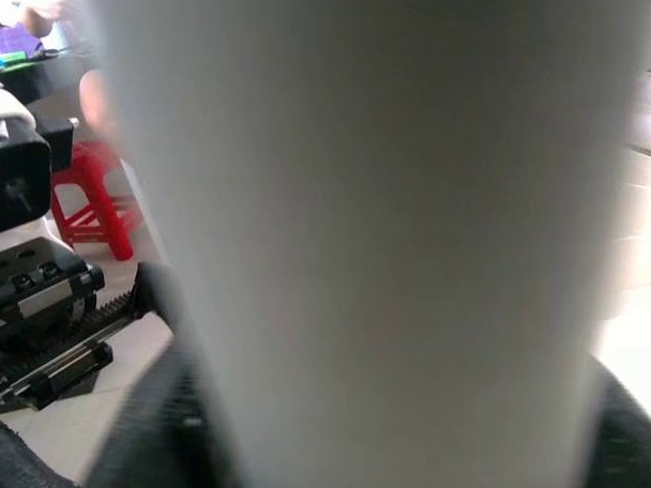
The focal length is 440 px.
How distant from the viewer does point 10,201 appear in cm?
15.2

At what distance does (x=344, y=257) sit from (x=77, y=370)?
17.4 centimetres

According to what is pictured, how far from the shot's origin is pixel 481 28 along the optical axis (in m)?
0.039

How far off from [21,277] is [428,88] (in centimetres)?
17.4

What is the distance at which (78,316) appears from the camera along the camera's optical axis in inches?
7.07

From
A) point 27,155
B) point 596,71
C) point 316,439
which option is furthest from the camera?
point 27,155

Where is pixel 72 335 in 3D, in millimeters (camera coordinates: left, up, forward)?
(105, -38, 179)

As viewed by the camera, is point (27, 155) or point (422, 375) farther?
point (27, 155)

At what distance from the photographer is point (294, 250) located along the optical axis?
0.048 meters

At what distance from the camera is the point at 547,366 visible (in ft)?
0.179

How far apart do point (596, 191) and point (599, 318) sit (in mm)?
19

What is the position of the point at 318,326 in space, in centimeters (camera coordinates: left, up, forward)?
(0.1, -1.0, 5.2)

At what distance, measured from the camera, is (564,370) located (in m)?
0.056

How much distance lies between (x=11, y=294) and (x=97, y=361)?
0.046 metres

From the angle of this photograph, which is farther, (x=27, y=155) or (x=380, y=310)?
(x=27, y=155)

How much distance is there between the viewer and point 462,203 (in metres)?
0.044

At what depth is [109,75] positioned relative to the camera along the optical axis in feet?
0.162

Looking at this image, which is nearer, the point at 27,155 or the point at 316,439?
the point at 316,439

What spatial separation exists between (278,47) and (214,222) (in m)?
0.021

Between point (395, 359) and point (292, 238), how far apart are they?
0.019 meters

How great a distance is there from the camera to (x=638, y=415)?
2.45 inches

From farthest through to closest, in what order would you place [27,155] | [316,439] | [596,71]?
[27,155]
[316,439]
[596,71]

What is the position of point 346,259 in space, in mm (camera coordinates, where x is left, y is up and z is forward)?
(-2, -2, 48)
